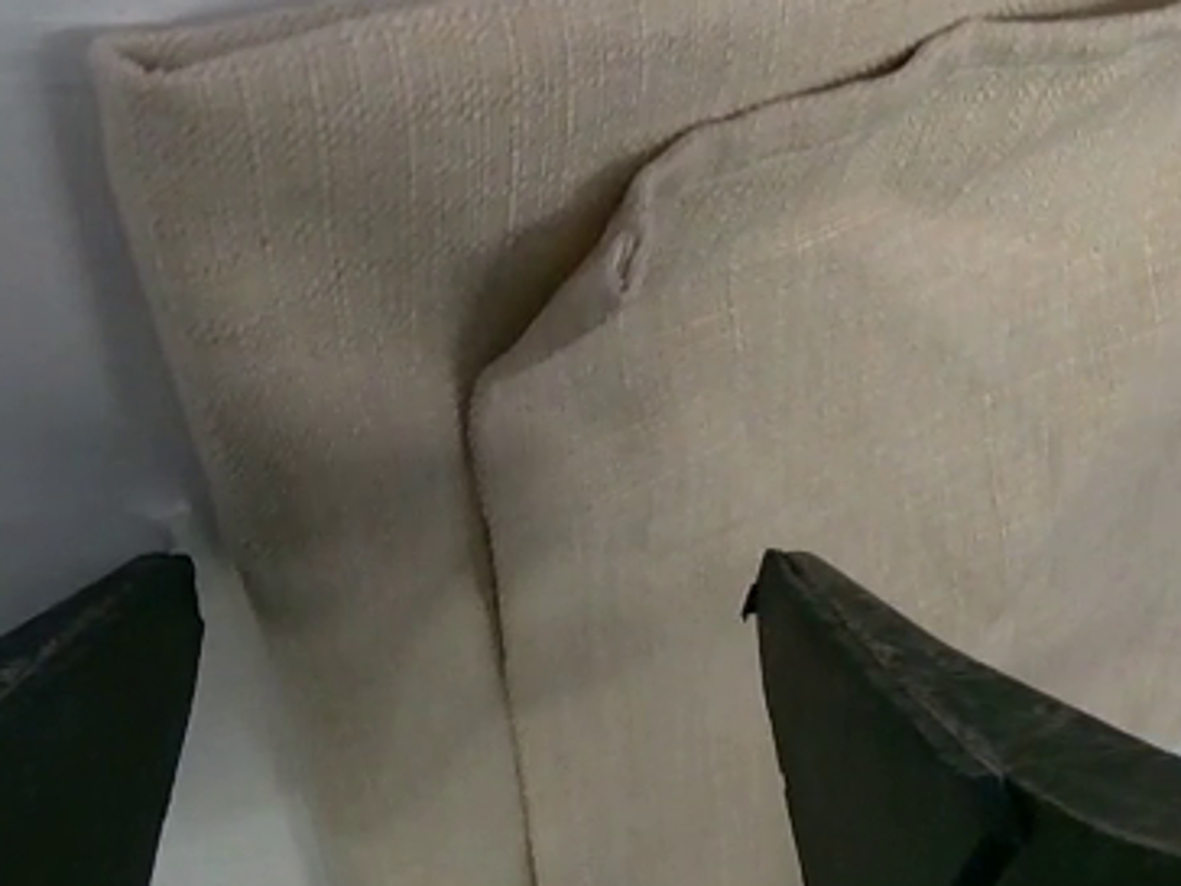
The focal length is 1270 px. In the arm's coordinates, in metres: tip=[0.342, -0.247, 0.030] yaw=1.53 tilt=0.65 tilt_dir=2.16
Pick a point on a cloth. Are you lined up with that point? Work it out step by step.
Cloth: at (900, 222)
Where the gripper would land if it went straight down: (422, 518)
Offset right in the image ≈ 0.077 m
Offset up in the image ≈ 0.024 m
Image right, in the arm's axes = (cos(yaw), sin(yaw)) = (cos(1.53), sin(1.53)) = (0.041, 0.999)
Image up, in the arm's axes = (-sin(yaw), cos(yaw)) = (-0.999, 0.041)
Move = offset right × image right + offset up × image up = 0.077 × (0.041, 0.999) + 0.024 × (-0.999, 0.041) = (-0.021, 0.078) m
Goal = tip + move = (0.342, -0.247) + (-0.021, 0.078) = (0.321, -0.169) m
Distance to move = √((-0.021)² + 0.078²) = 0.081 m
Lined up (within 0.02 m)? 0.081 ≥ 0.02, so no
